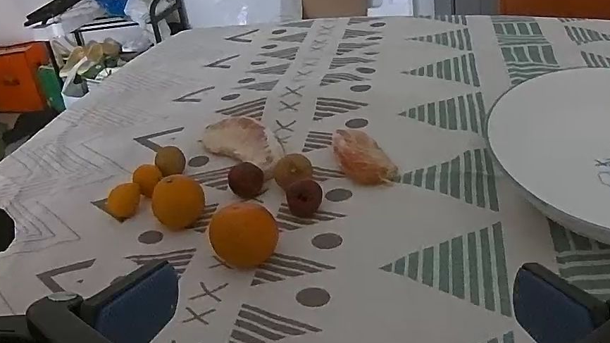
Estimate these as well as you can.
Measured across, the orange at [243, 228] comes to 4 cm.
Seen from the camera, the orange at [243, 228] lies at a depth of 30 cm.
